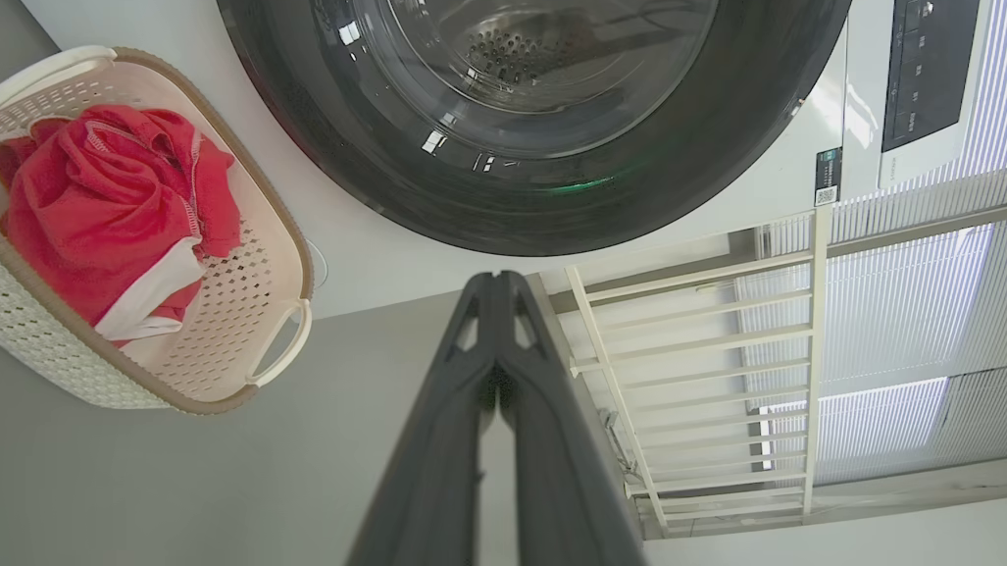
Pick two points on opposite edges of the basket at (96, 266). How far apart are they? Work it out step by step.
True size ≈ 25.2 cm
Endpoints: (8, 351), (234, 135)
Size in the image = √((234 - 8)² + (351 - 135)²) = 313 px
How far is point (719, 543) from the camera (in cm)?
247.5
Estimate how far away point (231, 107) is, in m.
0.471
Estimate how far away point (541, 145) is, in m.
0.491
